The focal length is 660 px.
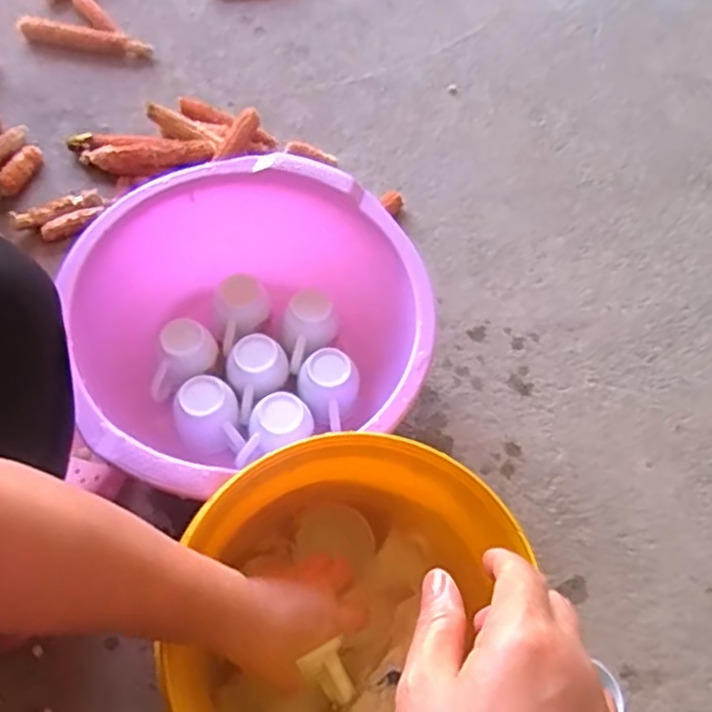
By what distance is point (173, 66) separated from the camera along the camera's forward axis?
1033 millimetres

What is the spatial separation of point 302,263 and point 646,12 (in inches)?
35.18

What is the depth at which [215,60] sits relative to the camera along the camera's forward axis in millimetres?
1047

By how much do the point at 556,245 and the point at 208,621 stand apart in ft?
2.37

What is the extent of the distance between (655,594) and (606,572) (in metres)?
0.06

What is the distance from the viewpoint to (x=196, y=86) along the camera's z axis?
3.331ft

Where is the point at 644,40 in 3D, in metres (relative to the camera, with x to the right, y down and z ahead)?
(0.504, -0.552, 1.150)

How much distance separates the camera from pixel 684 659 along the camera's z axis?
2.248ft

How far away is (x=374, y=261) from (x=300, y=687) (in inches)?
17.23

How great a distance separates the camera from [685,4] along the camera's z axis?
120.6 cm

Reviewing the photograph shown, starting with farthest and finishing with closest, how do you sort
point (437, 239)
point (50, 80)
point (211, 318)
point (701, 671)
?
point (50, 80) → point (437, 239) → point (211, 318) → point (701, 671)

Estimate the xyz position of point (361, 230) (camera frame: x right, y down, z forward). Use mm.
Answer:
(6, -140, 732)

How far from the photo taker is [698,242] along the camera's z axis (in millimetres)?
945

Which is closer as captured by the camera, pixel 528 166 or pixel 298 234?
pixel 298 234

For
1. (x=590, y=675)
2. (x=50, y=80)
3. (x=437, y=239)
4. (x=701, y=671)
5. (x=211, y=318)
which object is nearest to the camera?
(x=590, y=675)

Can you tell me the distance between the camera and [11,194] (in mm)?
877

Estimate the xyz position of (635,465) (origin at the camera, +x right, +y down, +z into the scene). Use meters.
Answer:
(0.332, 0.130, 0.781)

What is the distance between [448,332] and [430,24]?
601mm

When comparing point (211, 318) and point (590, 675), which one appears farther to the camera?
point (211, 318)

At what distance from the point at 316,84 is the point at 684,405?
0.73 m

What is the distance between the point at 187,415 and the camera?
2.271 feet

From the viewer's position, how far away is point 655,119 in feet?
3.48

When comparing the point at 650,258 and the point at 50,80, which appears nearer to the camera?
the point at 650,258
